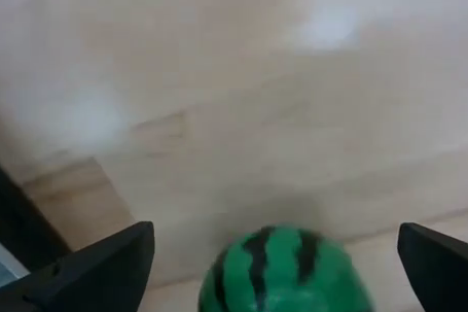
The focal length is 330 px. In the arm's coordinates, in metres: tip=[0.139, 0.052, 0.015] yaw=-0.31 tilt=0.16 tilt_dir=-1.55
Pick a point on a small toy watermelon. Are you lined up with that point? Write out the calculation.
Small toy watermelon: pixel (287, 308)
Going straight down, the gripper lands at: (269, 193)
Error right in the image ≈ 0.000 m
Error up in the image ≈ -0.011 m
Image right, in the arm's axes = (cos(yaw), sin(yaw)) = (cos(-0.31), sin(-0.31)) = (0.952, -0.305)
Image up, in the arm's axes = (-sin(yaw), cos(yaw)) = (0.305, 0.952)
Move = error right · image right + error up · image up = 0.000 · (0.952, -0.305) + (-0.011) · (0.305, 0.952) = (-0.003, -0.010) m
New position = tip + move = (0.139, 0.052) + (-0.003, -0.010) = (0.136, 0.042) m
Distance to move = √((-0.003)² + (-0.010)²) = 0.010 m
Lined up (within 0.02 m)? 0.010 < 0.02, so yes
